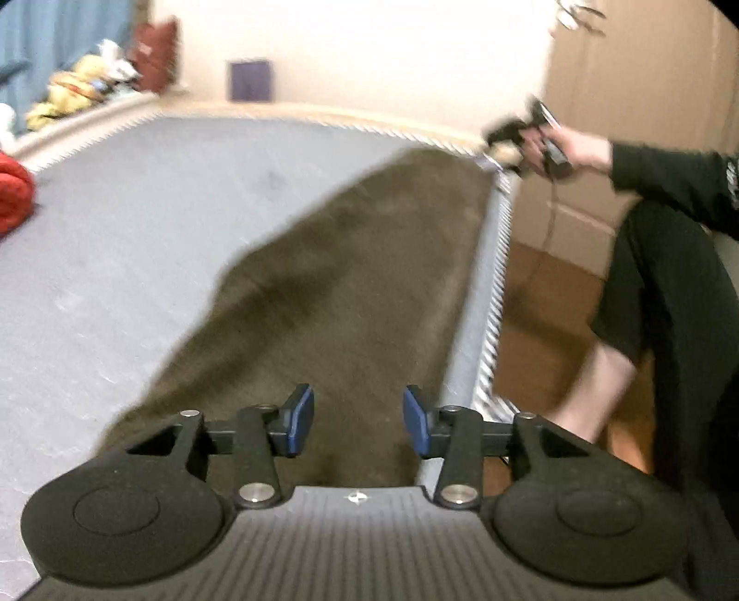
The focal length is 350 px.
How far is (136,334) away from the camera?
0.32m

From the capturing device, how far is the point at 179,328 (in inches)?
12.96

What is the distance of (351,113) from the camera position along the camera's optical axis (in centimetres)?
100.8

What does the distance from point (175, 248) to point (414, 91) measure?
1.20 meters

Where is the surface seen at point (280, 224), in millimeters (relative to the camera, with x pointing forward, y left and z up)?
(502, 124, 129)

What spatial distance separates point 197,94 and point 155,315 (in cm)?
160.4

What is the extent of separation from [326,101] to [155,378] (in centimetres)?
145.5

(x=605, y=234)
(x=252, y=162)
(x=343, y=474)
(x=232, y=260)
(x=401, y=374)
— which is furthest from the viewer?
(x=605, y=234)

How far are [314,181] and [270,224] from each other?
193 mm

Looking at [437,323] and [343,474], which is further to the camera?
[437,323]

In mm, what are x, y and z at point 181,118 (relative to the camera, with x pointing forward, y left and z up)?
(1146, 760, 805)

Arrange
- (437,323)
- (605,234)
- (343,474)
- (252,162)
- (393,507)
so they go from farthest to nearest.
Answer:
(605,234), (252,162), (437,323), (343,474), (393,507)

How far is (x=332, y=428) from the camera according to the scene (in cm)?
24.4

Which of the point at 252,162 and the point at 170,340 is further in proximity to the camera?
the point at 252,162

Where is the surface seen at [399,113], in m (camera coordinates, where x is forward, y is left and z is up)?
(1.269, -0.152, 0.819)

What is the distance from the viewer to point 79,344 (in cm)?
29.1

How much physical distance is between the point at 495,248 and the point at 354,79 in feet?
3.84

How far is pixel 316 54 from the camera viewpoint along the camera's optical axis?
120.7cm

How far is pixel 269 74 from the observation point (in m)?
1.28

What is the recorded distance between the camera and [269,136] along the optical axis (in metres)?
0.89

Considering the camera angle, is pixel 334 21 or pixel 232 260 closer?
pixel 232 260

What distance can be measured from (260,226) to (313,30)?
1265 millimetres

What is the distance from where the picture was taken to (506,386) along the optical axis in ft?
2.94
